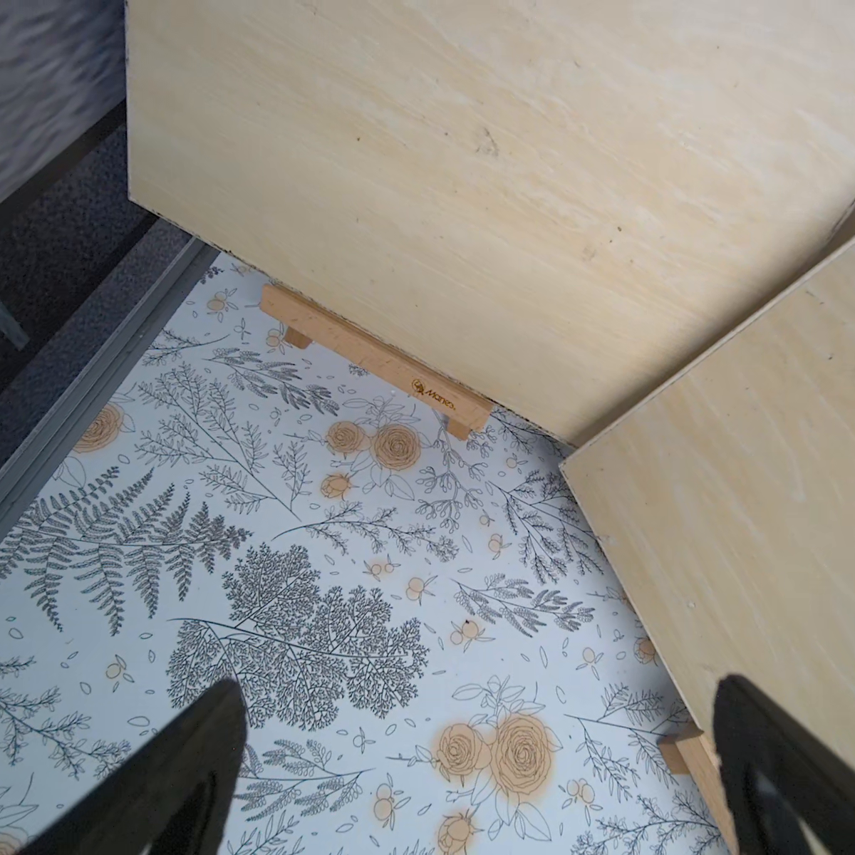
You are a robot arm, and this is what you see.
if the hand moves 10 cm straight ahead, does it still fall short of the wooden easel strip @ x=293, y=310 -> Yes.
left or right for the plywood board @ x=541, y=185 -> right
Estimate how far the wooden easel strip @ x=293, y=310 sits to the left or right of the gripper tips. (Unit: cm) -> 13.5 to the left
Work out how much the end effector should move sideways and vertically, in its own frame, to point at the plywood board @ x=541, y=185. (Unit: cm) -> 4.1 to the right, 7.8 up
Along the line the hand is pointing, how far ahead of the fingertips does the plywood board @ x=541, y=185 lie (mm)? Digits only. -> 258
